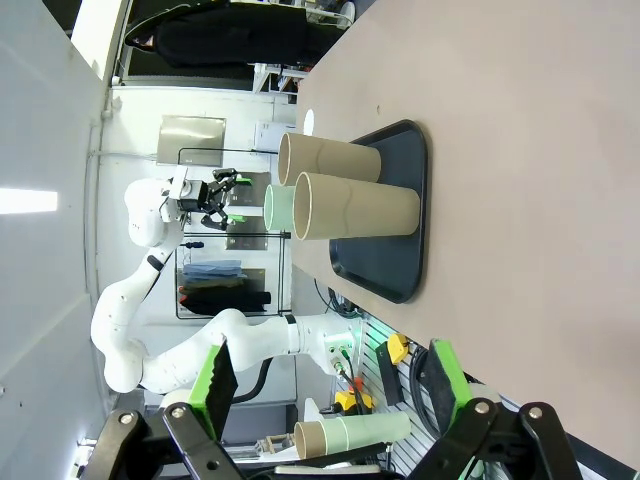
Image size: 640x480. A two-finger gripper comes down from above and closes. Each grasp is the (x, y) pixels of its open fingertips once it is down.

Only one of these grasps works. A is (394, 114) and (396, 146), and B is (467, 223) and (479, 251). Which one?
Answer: A

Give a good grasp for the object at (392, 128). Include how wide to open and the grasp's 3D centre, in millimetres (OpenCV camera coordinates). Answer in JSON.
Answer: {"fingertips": [[390, 278], [391, 309]], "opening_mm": 47, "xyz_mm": [105, 69, 545]}

